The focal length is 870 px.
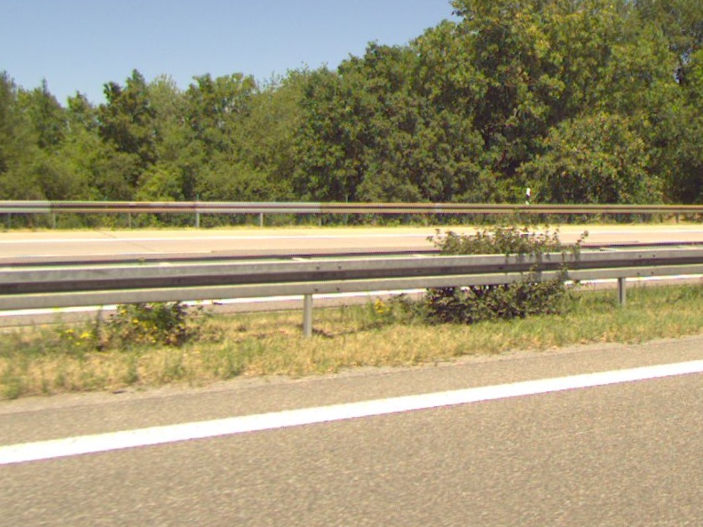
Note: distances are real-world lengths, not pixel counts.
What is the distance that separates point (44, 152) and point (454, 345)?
5975 centimetres

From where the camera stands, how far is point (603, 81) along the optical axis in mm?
50394

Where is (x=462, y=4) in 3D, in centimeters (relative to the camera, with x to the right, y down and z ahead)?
(729, -1637, 5604)

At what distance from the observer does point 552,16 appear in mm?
46956

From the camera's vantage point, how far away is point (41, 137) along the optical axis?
6815 cm

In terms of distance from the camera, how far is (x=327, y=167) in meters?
55.3

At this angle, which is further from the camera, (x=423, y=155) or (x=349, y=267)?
(x=423, y=155)

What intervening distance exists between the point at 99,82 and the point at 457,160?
33.6 metres

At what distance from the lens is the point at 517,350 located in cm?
746

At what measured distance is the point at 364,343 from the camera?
7.58 m

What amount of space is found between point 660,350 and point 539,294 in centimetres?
197

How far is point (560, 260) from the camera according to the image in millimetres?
9161

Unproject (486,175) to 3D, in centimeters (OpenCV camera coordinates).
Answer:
(802, -495, 5073)

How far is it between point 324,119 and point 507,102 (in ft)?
39.3

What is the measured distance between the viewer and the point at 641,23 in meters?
52.1

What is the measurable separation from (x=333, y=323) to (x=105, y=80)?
63.0 meters

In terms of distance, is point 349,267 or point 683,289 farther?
point 683,289

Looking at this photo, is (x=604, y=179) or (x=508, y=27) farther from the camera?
(x=508, y=27)

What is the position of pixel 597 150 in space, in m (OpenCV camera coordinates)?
(12.81, -5.62, 44.15)

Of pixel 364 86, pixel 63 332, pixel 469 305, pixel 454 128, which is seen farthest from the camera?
pixel 364 86

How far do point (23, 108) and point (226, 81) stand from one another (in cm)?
1930

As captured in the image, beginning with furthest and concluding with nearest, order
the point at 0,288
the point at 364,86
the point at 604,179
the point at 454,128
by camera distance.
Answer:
the point at 364,86 > the point at 454,128 > the point at 604,179 > the point at 0,288

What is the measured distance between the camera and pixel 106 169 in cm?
6453
